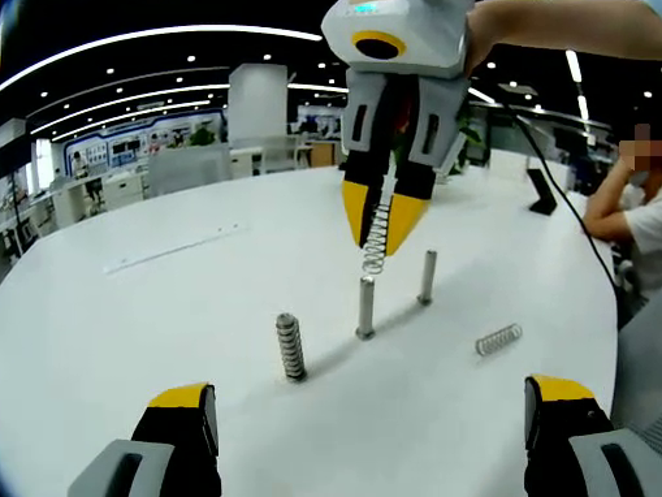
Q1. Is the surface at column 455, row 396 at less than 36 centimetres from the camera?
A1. Yes

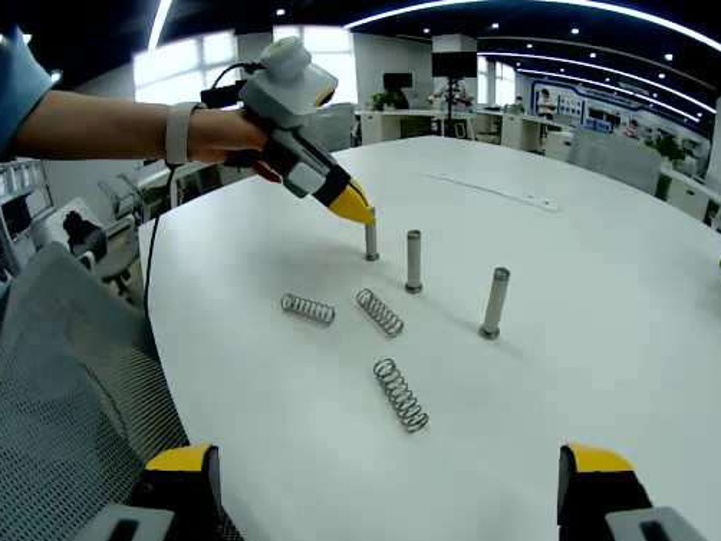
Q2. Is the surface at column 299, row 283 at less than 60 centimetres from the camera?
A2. Yes

